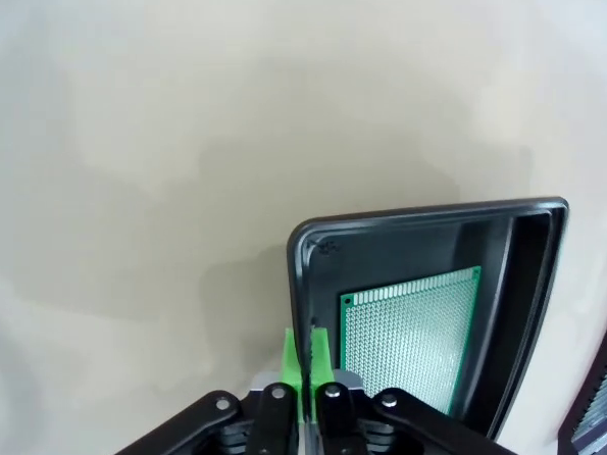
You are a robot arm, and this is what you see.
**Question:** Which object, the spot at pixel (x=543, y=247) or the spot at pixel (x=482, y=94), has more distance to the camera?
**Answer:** The spot at pixel (x=482, y=94)

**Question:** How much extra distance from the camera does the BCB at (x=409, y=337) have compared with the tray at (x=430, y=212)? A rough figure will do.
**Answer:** 5 centimetres

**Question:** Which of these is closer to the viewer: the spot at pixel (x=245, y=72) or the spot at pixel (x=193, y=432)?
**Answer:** The spot at pixel (x=193, y=432)

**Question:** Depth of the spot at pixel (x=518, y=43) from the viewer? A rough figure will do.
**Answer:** 16 centimetres

